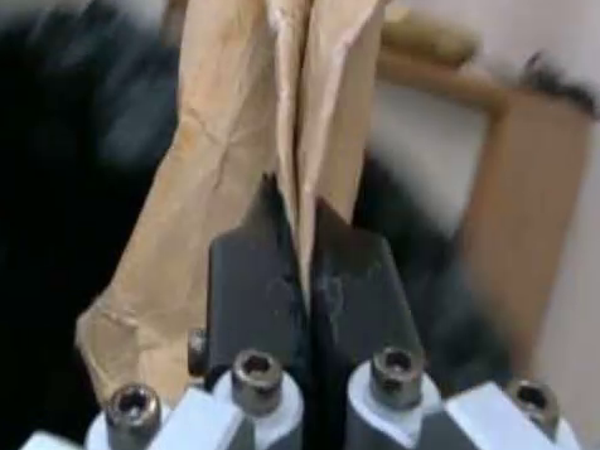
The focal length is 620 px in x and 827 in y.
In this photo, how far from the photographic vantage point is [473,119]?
499 millimetres

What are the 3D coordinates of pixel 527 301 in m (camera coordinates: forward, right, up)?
(0.687, 0.240, -0.062)

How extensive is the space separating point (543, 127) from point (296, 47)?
1.513ft

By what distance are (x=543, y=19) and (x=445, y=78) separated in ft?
1.161

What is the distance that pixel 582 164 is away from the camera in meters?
0.693

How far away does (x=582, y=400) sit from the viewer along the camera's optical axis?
777mm

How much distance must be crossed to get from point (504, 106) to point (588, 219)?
34.3 centimetres

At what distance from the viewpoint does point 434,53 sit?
51.9 cm

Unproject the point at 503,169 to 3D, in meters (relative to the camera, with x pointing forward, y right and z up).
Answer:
(0.503, 0.158, 0.033)

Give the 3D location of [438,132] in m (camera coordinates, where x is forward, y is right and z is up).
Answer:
(0.515, 0.110, 0.056)

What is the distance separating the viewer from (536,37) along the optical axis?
0.799m

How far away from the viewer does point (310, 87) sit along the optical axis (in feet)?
0.451

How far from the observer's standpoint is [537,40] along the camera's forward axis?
0.799m

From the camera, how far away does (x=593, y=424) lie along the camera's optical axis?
0.771 m

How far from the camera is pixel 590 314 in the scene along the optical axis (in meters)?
0.771
